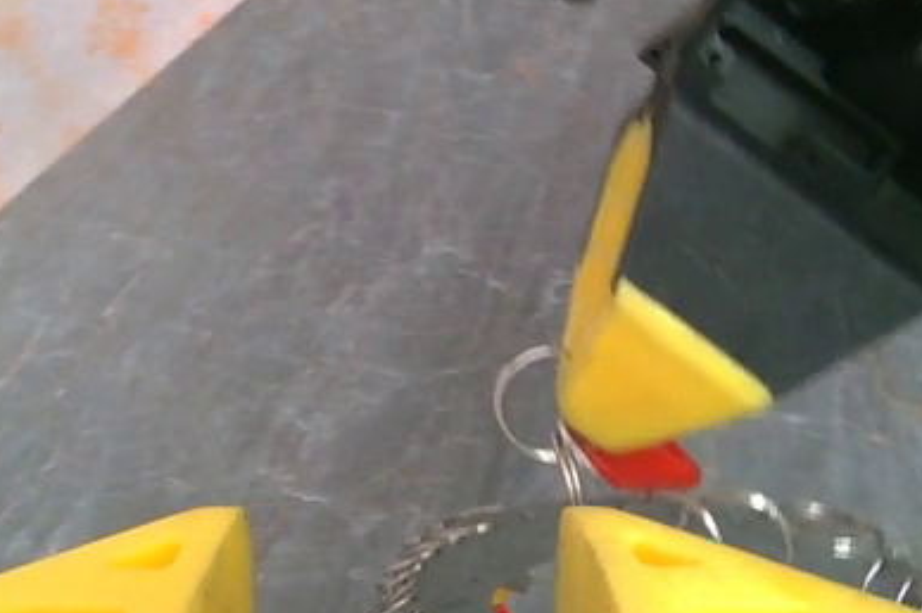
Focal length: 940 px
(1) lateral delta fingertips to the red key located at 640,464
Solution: About 4.9 centimeters to the right.
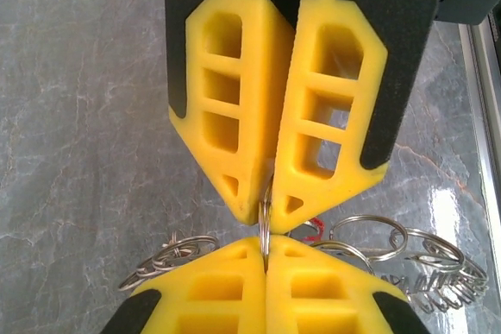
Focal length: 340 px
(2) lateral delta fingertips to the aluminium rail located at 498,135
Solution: About 18.8 centimeters to the right.
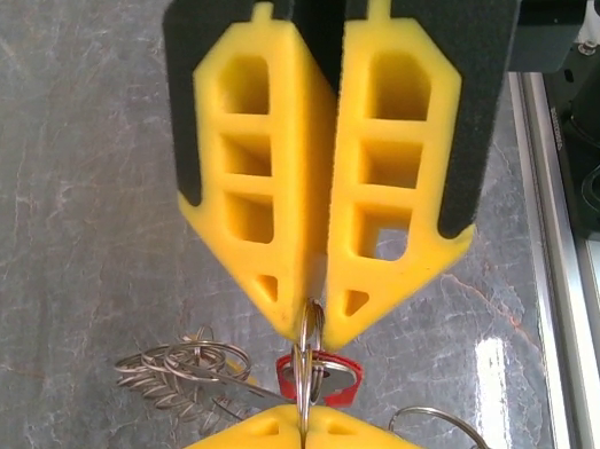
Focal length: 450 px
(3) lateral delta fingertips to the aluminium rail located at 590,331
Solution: About 17.6 centimeters to the right.
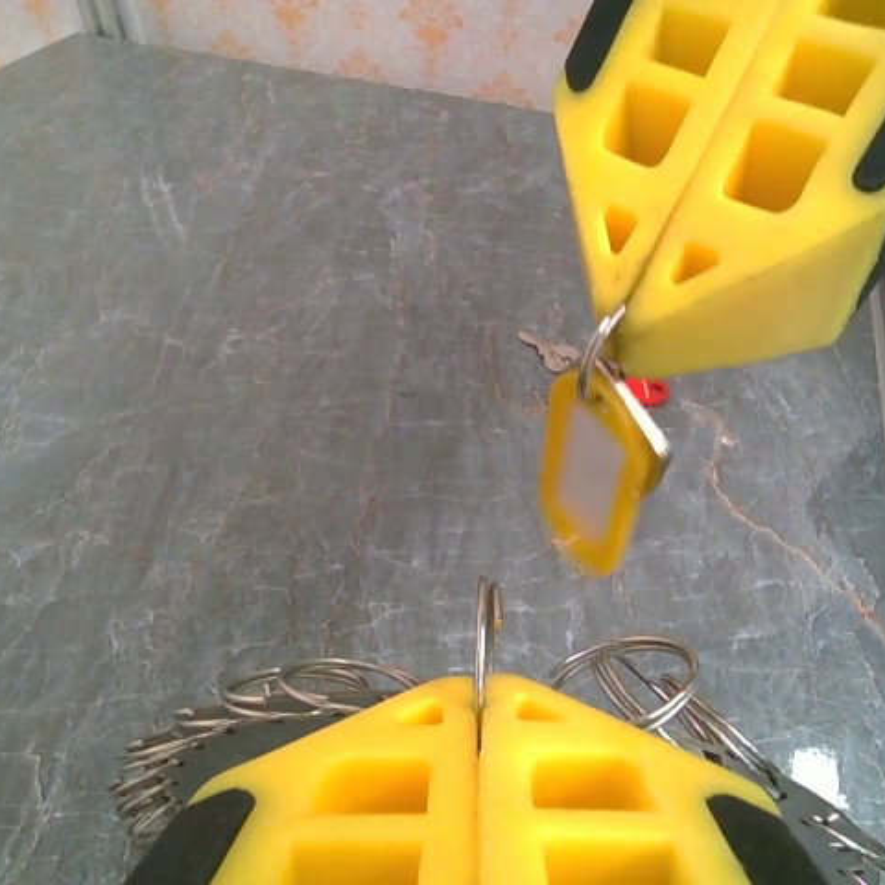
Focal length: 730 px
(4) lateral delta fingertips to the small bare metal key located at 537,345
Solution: About 3.1 centimeters to the right.
